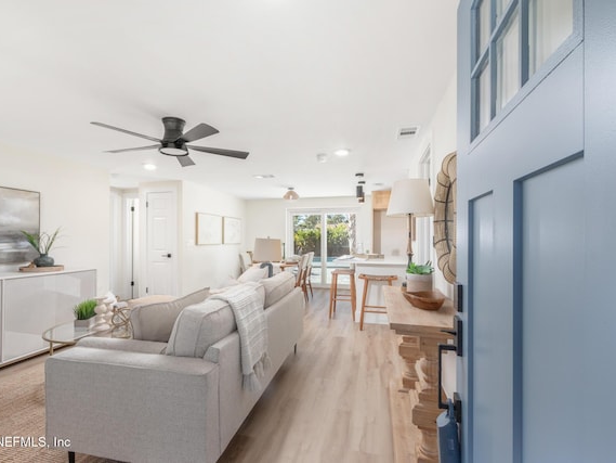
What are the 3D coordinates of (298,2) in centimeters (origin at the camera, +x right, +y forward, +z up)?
(-5, 133, 100)

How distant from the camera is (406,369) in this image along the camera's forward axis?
2508 mm

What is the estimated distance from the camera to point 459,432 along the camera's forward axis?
34.6 inches

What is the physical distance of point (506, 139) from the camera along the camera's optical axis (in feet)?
1.94

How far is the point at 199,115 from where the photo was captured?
8.05ft

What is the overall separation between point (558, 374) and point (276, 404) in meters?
2.21

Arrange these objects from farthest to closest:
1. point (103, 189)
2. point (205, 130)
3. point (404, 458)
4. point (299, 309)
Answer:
point (103, 189) > point (299, 309) > point (205, 130) > point (404, 458)

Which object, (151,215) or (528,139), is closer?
(528,139)

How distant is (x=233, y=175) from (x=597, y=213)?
15.6 ft

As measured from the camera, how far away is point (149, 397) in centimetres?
145

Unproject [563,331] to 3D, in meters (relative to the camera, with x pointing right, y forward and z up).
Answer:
(0.35, 0.43, -0.14)

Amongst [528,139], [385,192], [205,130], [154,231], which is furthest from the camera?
[385,192]

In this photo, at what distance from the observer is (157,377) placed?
1442 mm

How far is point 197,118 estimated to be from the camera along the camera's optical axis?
2513mm

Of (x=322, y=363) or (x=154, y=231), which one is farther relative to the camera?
(x=154, y=231)

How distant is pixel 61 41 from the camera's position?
5.02 ft

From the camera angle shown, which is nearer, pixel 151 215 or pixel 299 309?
pixel 299 309

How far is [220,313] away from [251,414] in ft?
3.15

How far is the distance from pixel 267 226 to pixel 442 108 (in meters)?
5.85

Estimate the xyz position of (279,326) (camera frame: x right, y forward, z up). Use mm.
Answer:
(-239, 2520, -794)

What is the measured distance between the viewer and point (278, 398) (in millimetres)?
2352

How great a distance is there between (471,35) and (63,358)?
7.23ft

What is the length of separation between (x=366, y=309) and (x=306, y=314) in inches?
38.8
